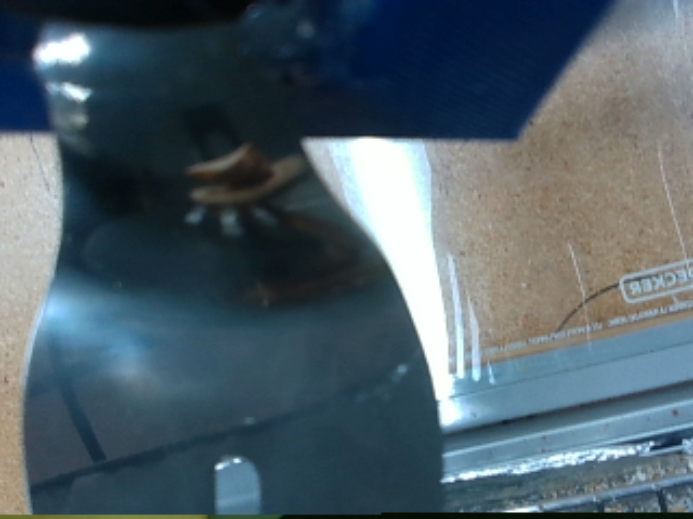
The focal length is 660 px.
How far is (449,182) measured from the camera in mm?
334

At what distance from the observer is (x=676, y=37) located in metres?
0.30

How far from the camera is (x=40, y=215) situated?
38.2cm

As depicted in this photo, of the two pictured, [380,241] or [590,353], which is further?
[380,241]

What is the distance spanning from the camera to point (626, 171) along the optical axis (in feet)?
1.04

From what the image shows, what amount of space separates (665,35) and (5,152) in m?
0.35

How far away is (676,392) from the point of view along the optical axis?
0.25 m

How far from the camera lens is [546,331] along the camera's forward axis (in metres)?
0.34

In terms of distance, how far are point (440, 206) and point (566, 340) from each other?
0.323ft

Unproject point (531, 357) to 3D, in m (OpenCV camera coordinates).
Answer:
(0.072, 0.042, 0.273)

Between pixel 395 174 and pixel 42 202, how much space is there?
204 mm

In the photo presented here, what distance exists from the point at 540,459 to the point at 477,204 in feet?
0.43

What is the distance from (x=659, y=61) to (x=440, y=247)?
5.23 inches

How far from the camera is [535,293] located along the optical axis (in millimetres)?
334

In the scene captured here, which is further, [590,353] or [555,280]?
[555,280]

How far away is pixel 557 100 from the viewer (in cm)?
31.9

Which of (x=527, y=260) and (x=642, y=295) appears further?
(x=527, y=260)

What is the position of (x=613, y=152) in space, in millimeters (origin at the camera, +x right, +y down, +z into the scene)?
(122, -50, 317)

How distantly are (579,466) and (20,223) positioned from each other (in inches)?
12.73

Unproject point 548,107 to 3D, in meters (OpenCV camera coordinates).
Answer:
(0.092, -0.072, 0.320)

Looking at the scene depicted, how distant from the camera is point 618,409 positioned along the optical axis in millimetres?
256
